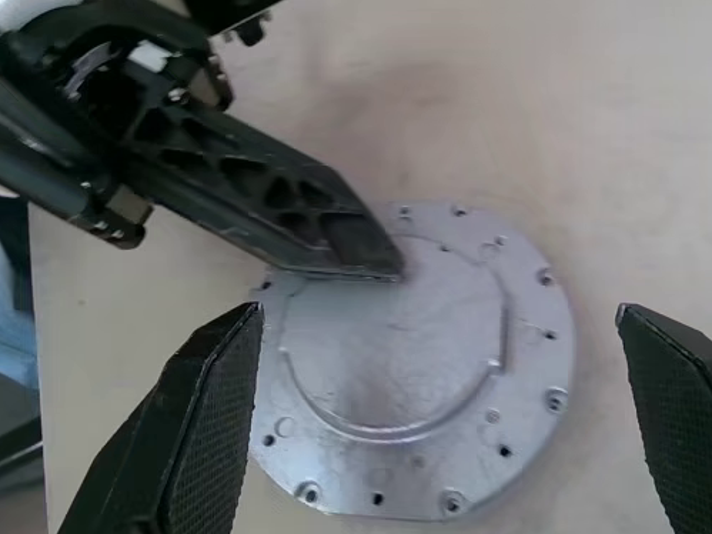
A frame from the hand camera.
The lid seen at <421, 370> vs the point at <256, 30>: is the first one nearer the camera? Yep.
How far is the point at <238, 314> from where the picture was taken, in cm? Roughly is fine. 10 cm.
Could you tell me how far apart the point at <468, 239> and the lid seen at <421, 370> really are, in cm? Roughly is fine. 4 cm.
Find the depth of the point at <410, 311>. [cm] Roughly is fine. 14 cm.
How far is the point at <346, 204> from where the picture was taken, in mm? 131 mm.
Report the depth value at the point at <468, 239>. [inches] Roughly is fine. 6 in.
